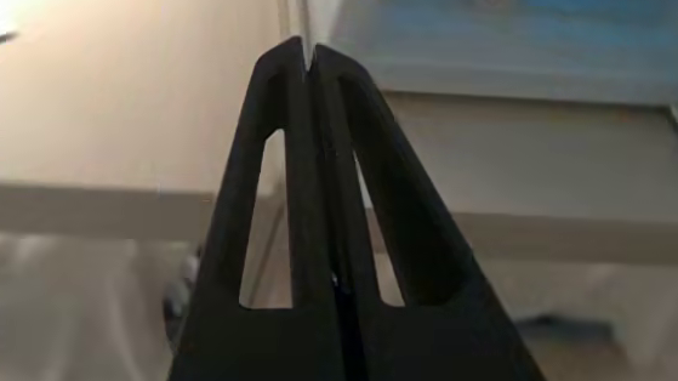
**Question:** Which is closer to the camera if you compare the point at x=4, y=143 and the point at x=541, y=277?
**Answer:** the point at x=4, y=143

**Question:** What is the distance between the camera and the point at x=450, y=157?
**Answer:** 700 mm

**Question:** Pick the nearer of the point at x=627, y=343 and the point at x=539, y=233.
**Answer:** the point at x=539, y=233

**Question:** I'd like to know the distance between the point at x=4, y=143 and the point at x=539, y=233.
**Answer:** 454 mm

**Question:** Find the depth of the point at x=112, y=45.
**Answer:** 683 mm

